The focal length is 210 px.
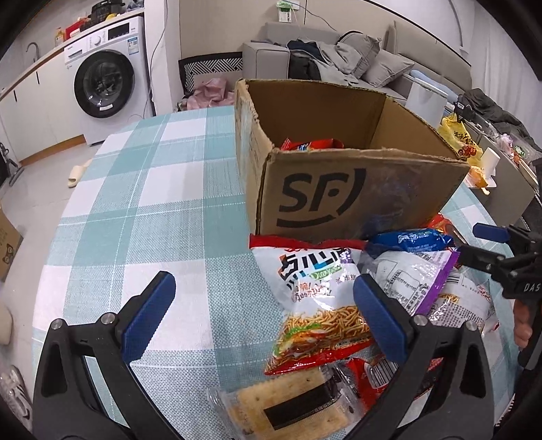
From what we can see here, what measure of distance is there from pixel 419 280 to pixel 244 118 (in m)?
0.196

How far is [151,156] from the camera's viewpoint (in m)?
0.310

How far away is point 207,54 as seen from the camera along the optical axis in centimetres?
157.1

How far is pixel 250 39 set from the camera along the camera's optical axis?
158.6cm

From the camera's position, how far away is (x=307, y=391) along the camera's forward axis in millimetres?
115

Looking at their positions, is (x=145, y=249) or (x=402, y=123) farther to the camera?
(x=402, y=123)

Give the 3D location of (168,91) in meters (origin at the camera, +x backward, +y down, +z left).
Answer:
(-1.247, -0.956, 0.760)

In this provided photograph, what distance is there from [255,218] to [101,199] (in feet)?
0.822

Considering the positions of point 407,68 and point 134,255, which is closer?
point 134,255

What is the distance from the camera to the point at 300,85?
0.236m

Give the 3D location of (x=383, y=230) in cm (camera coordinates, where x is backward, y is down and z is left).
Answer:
(-20.6, 1.3, -12.1)

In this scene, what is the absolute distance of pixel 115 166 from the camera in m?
0.291

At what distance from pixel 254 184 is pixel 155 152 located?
264 millimetres

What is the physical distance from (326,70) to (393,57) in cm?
103.7

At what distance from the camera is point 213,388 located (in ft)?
0.405

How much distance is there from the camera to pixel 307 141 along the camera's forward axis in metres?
0.303

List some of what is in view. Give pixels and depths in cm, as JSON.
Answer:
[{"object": "noodle-snack bag", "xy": [315, 299], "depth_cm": 12.8}]

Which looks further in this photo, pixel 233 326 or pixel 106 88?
pixel 106 88
